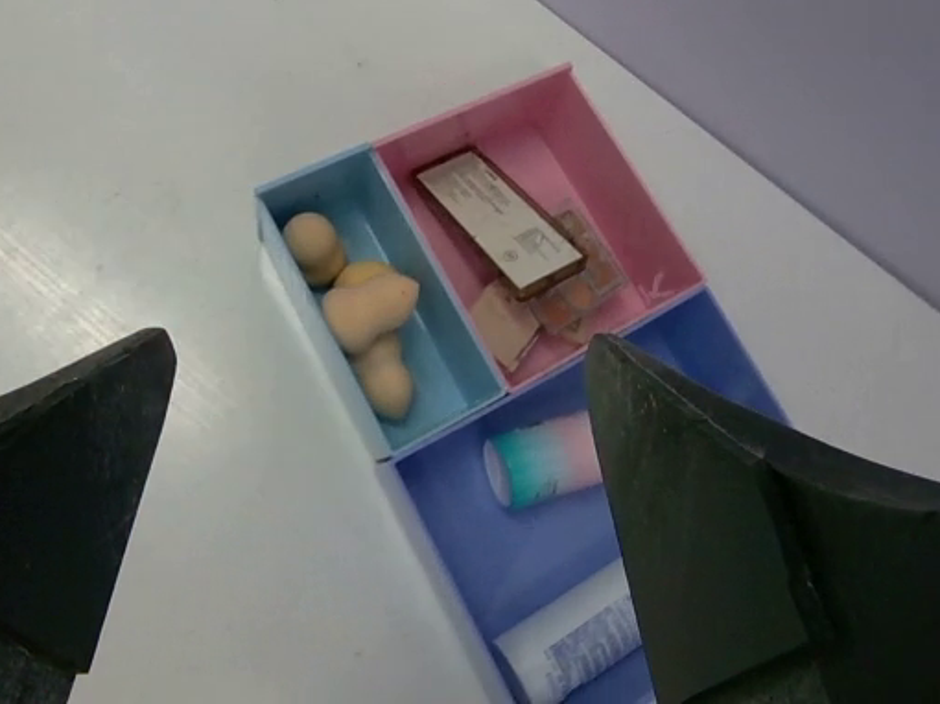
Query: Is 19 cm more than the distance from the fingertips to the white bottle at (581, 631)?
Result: no
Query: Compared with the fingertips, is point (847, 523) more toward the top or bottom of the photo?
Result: bottom
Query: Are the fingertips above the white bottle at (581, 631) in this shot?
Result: yes
